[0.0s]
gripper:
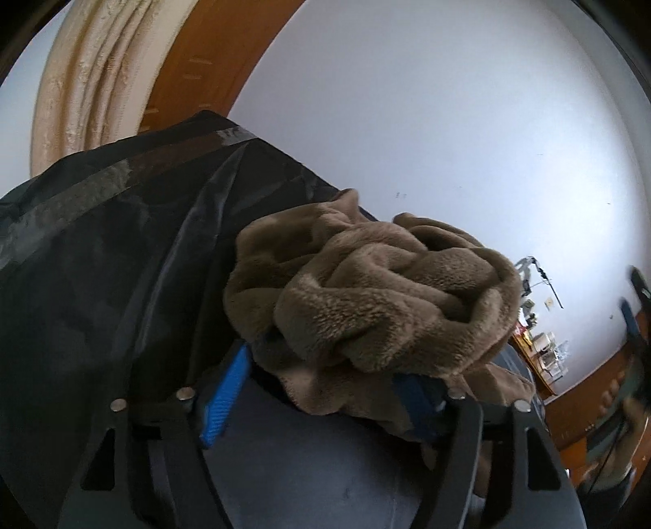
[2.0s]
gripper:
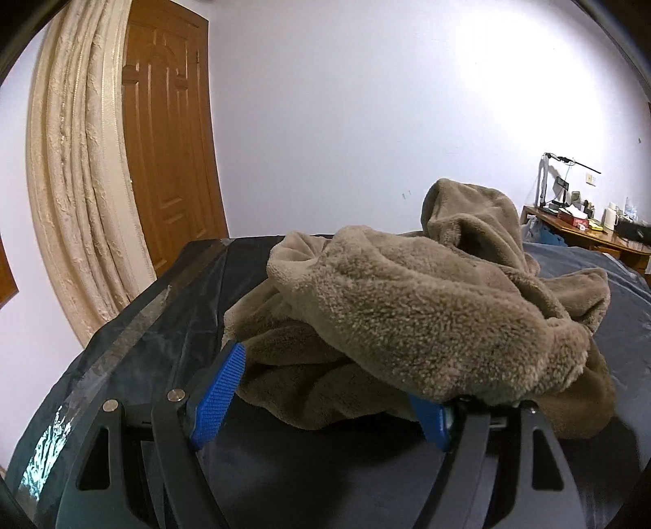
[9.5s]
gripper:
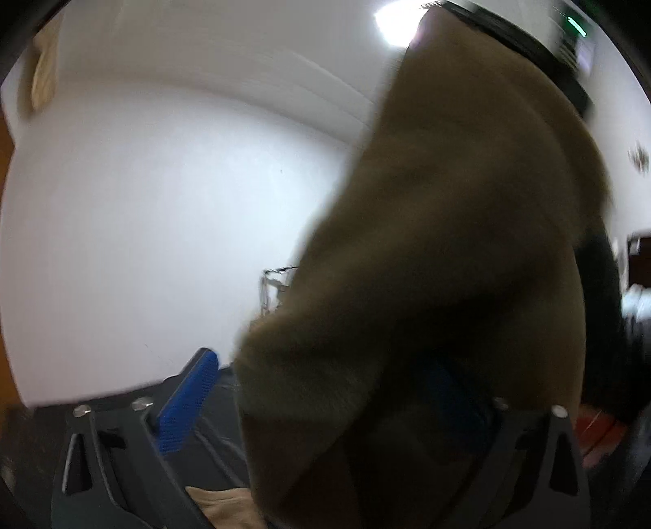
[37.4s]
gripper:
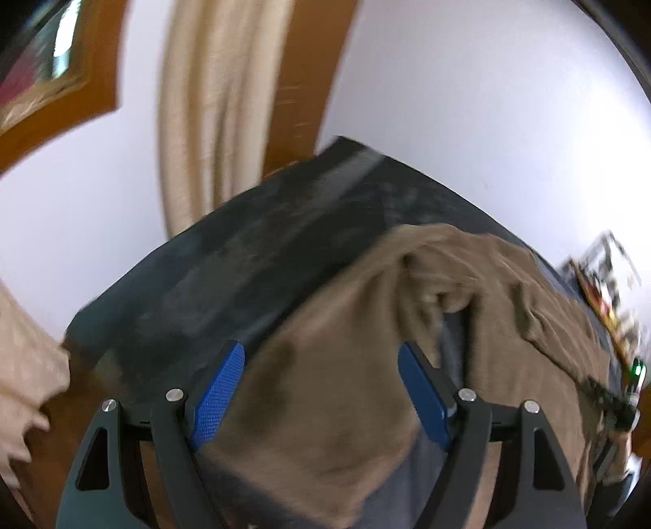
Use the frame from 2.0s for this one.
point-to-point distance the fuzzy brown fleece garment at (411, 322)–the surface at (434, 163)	159 centimeters
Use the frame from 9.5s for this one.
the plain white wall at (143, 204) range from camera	141 centimeters
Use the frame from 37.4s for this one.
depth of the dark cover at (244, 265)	25 centimeters
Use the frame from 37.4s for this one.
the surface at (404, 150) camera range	144 centimeters
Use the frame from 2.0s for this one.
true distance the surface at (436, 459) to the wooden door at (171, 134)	155 centimeters
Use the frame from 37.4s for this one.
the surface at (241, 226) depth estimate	28 centimeters
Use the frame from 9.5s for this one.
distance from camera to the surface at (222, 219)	192 centimeters
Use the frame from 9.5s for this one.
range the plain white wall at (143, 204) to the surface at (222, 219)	69 centimeters
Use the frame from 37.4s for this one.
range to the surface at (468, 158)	127 centimeters
